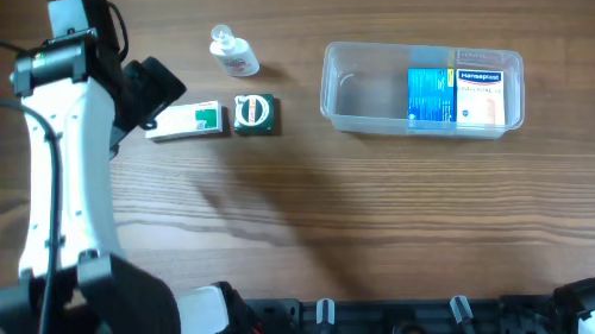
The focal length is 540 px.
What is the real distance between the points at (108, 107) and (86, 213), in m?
0.125
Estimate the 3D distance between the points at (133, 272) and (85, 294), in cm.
3.9
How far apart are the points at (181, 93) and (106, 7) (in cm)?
14.5
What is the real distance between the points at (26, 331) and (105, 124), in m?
0.185
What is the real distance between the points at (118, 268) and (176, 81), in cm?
36.1
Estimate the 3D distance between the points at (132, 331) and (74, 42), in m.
0.269
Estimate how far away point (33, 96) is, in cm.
47.9
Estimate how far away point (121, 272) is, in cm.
40.2
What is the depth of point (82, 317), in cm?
43.9
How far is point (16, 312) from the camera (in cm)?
38.4
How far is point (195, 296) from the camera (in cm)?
61.6
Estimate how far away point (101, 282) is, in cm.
39.0
